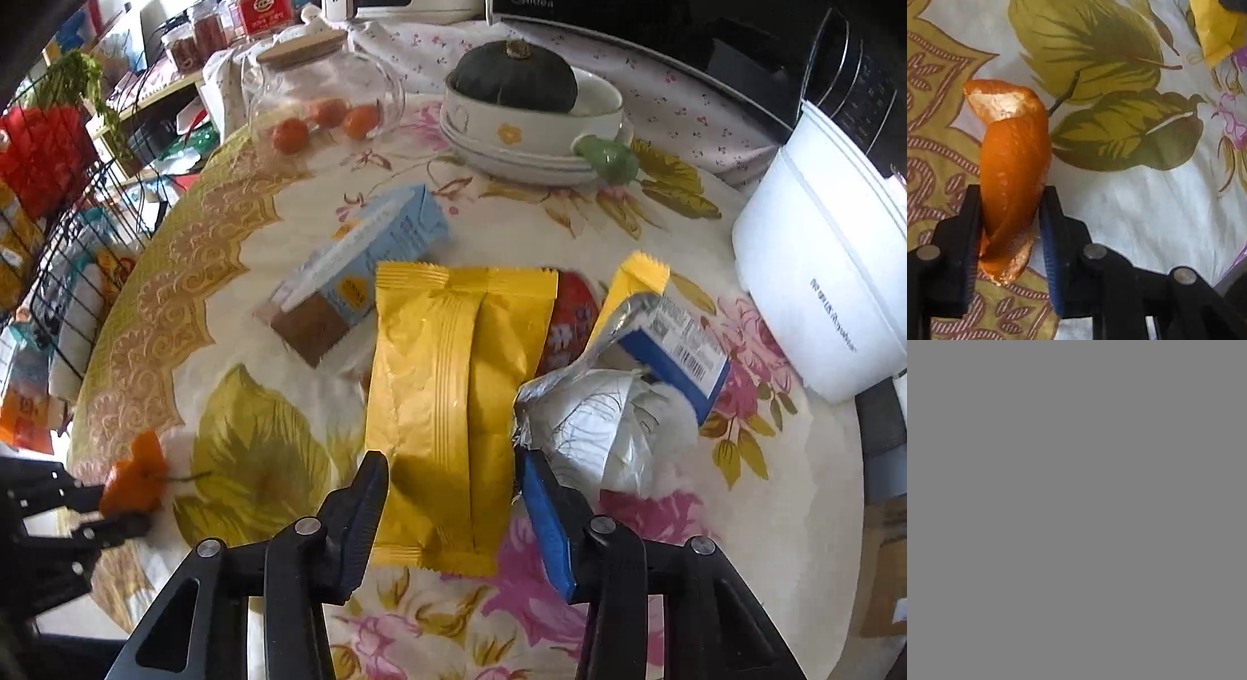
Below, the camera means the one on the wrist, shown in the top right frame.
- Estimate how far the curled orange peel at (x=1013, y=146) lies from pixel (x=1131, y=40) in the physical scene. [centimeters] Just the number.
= 12
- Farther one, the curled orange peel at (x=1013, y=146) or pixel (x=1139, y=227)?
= pixel (x=1139, y=227)
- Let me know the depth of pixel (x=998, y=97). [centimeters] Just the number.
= 11
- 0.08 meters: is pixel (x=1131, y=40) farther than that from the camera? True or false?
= true
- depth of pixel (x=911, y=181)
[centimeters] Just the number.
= 11
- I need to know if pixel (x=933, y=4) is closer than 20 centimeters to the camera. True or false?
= true
